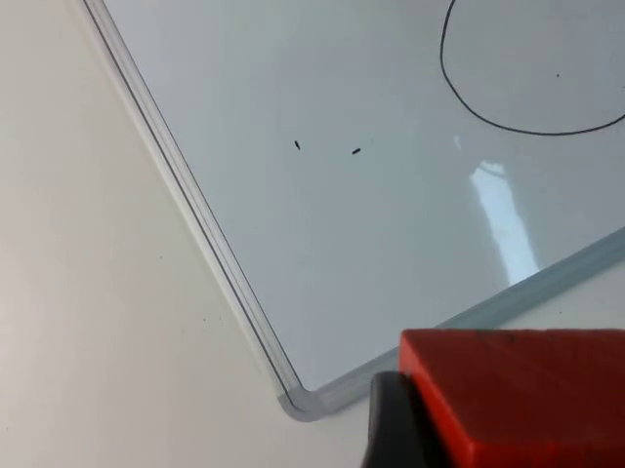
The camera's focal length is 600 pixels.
Q: Could you estimate how far the red cube @ <518, 395> is from the camera? Answer in a sentence.
A: Along the camera's viewing axis, the red cube @ <518, 395> is 0.096 m out.
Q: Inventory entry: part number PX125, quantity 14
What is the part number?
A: The part number is PX125.
Q: So how far away from us is the spot at <231, 276> in this picture? Answer in a sentence.
A: The distance between the lens and the spot at <231, 276> is 0.384 m.
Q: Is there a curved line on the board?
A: Yes, a thin dark curved line is drawn on it.
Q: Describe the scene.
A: A whiteboard with a grey frame lies at an angle on a pale surface, with part of a dark curved line and a few small marks on it. A red block-like object and a dark, blurry part fill the lower right corner. A bright reflection shows on the board.
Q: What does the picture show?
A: It shows the corner of a framed whiteboard on a pale surface, with a red block-like object close to the camera.
